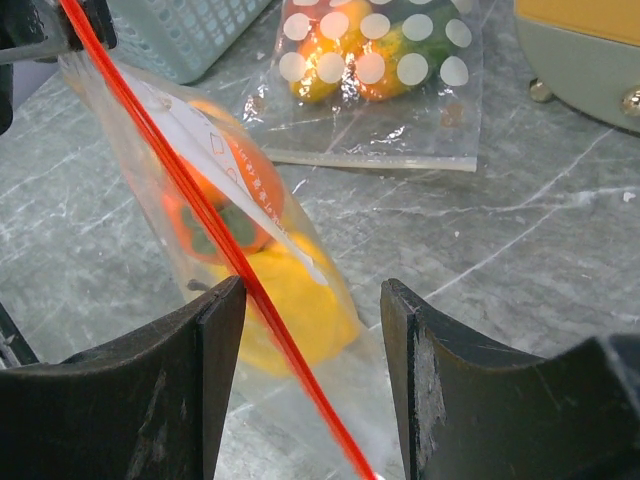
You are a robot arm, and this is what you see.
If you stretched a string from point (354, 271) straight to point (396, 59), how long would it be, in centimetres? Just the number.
20.9
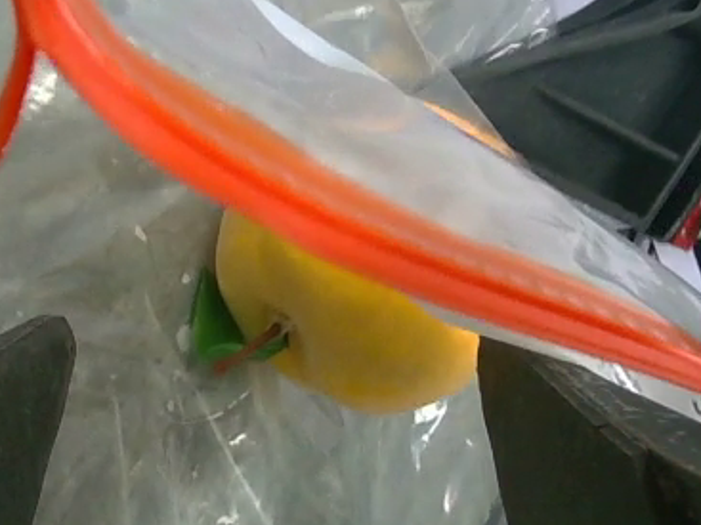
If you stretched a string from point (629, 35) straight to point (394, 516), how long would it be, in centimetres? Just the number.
16.6
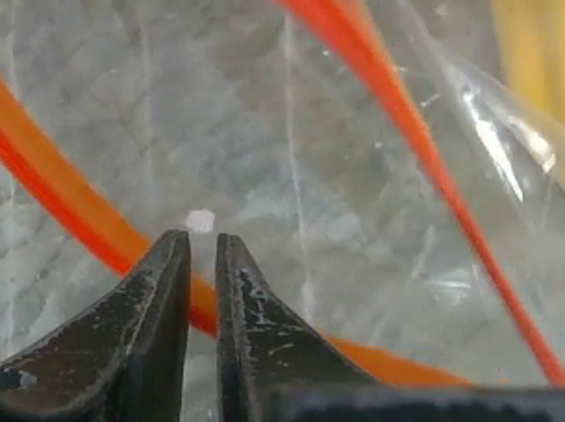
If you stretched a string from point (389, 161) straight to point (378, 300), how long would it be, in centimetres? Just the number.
3.9
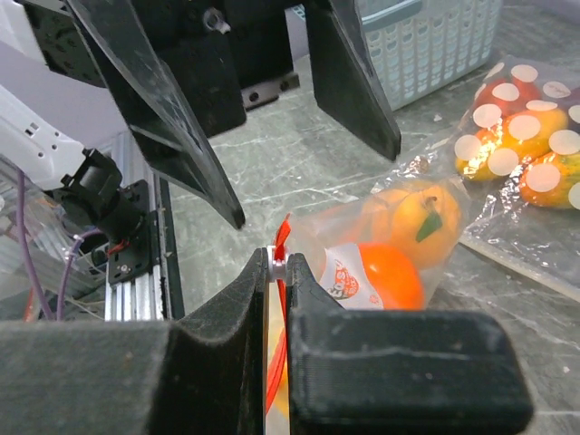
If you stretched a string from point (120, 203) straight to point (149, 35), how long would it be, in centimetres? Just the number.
41.8
